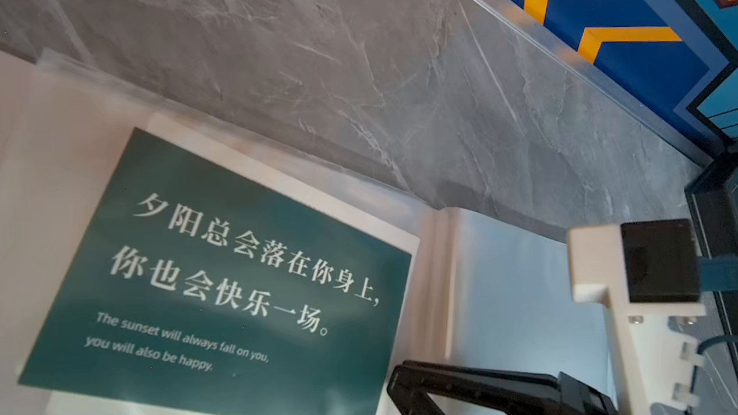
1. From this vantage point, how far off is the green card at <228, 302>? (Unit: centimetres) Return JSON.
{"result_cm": 16.7}
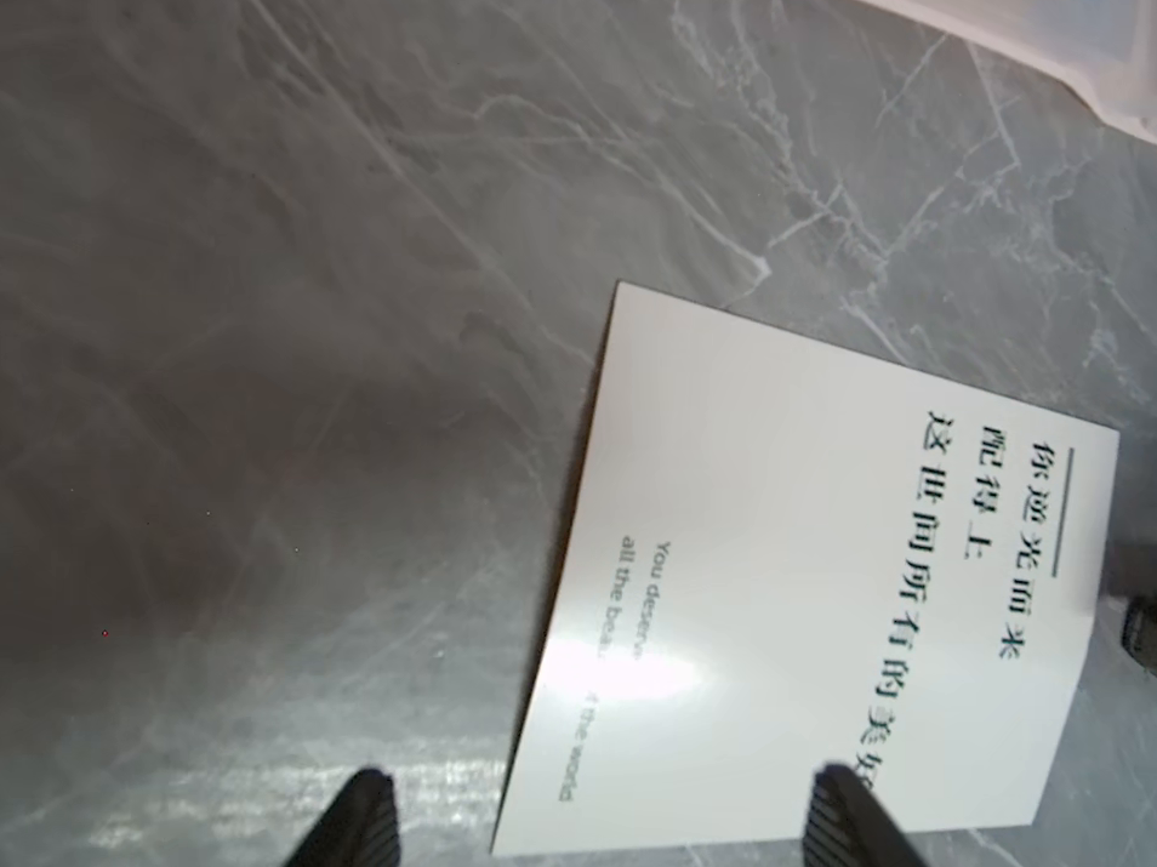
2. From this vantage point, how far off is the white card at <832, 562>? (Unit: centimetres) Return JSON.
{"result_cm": 16.4}
